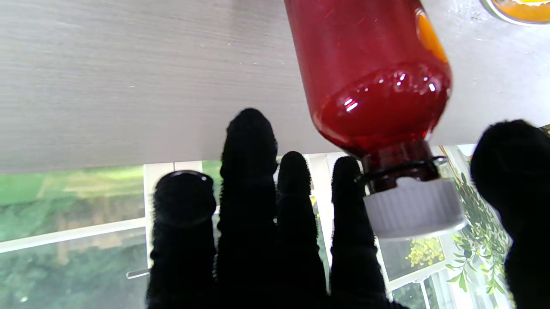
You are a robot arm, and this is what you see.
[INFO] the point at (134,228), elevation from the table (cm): 9.1
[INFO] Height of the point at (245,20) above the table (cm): 0.0
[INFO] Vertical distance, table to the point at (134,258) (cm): 13.1
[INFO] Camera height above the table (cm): 12.6
